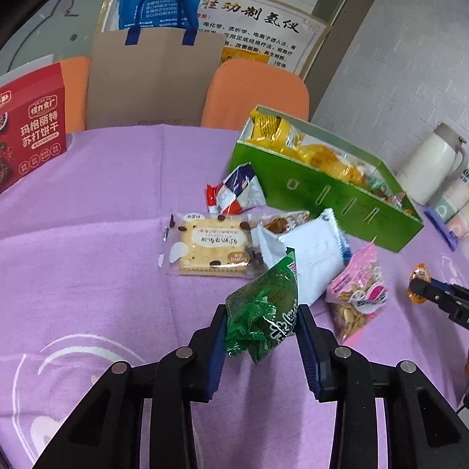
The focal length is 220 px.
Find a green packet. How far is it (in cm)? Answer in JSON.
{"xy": [262, 310], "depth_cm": 9.8}
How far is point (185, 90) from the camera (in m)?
0.531
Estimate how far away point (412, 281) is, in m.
0.216
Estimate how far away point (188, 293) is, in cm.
16.4
